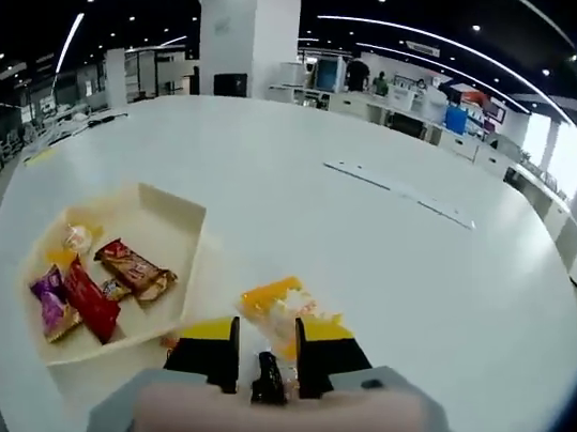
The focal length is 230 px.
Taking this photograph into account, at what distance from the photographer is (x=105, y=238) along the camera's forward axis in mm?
181

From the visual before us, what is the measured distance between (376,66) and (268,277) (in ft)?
23.55

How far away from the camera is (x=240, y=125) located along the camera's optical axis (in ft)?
1.90

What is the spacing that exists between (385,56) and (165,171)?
7.12 m

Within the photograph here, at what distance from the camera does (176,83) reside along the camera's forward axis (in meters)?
4.95

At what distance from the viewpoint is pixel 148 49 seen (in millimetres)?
4087

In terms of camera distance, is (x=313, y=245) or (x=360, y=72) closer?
(x=313, y=245)

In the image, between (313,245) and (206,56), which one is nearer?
(313,245)

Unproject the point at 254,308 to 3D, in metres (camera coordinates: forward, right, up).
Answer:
(0.153, -0.024, -0.067)

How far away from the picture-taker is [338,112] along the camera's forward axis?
2.07m

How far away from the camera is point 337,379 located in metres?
0.06

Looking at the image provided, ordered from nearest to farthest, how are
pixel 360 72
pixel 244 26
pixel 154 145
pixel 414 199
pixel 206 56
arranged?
pixel 414 199, pixel 154 145, pixel 244 26, pixel 206 56, pixel 360 72

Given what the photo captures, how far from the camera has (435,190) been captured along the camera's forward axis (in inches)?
14.74

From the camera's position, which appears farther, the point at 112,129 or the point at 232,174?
the point at 112,129

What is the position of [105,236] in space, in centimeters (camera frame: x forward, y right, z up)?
(18.3, -19.4, -2.2)

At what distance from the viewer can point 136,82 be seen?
14.477 feet

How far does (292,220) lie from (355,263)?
8.5 cm

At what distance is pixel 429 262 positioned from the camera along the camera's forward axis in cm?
21.7

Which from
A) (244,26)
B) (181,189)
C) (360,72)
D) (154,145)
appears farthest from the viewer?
(360,72)

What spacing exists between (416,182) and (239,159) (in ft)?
1.12

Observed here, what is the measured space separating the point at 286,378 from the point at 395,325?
98 millimetres

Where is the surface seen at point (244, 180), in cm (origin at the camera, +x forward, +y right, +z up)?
(31.9, -6.3, 5.2)

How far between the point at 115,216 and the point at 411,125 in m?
3.23
